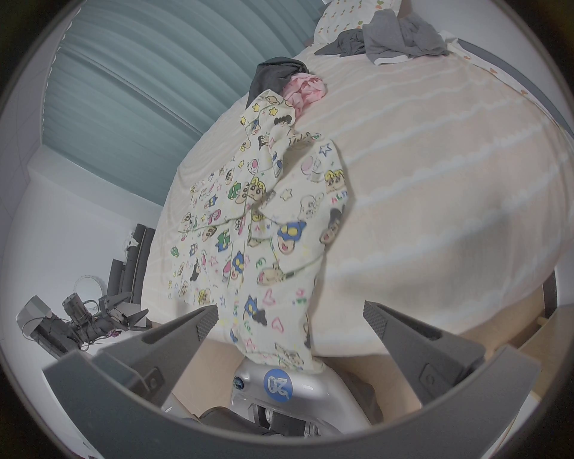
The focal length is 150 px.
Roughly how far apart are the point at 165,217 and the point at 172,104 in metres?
1.186

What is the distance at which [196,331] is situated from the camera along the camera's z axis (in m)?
0.064

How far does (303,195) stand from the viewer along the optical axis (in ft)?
0.782

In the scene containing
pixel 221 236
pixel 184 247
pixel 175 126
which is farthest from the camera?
pixel 175 126

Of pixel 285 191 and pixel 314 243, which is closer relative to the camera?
pixel 314 243

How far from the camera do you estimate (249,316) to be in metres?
0.220

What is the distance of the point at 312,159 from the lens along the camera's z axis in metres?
0.248

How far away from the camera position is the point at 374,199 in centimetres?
17.3

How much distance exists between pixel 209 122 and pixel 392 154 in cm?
176.0

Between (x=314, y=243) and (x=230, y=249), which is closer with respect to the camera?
(x=314, y=243)

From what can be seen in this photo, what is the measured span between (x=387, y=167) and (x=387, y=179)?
1.8 centimetres

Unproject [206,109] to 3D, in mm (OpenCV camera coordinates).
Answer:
(-787, -1165, 1164)

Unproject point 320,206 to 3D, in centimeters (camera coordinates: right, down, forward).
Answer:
(4.6, -3.2, 21.1)

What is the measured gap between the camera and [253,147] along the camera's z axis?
34.9cm

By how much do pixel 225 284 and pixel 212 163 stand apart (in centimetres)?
55.1

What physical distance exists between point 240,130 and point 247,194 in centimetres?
45.3

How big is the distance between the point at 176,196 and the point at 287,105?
0.881 metres

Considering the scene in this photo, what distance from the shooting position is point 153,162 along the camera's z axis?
1.469 meters

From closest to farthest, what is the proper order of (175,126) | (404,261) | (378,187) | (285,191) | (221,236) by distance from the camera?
(404,261), (378,187), (285,191), (221,236), (175,126)

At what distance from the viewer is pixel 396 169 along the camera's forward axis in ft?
0.540

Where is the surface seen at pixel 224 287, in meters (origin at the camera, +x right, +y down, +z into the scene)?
(-0.118, 0.110, 0.273)

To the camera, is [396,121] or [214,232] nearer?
[396,121]

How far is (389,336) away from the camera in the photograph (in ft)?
0.198
